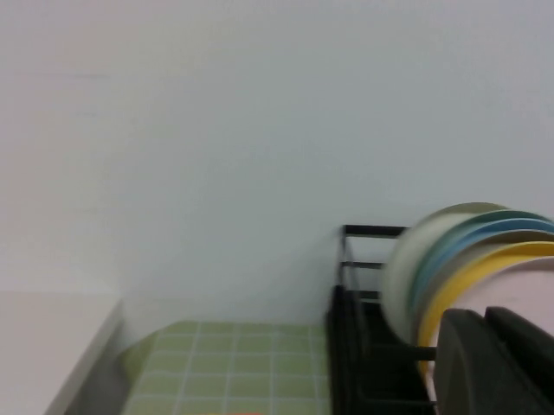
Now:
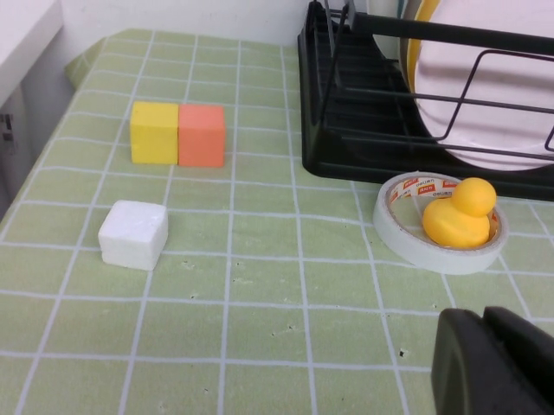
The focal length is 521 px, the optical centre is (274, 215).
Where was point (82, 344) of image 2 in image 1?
out of view
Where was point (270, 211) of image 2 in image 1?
out of view
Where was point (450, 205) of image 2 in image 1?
out of view
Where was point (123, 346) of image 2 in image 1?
out of view
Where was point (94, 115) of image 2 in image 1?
out of view
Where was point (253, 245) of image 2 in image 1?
out of view
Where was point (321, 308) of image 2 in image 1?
out of view
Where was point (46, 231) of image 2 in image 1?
out of view
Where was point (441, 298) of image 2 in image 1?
out of view
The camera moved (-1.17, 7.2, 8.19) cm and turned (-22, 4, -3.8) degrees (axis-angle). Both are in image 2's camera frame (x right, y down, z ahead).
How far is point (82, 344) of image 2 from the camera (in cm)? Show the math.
In image 1: out of view, so can't triangulate
Depth by eye ≈ 26.3 cm
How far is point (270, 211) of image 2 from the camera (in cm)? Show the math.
In image 1: out of view, so can't triangulate
Depth by eye ≈ 35.6 cm
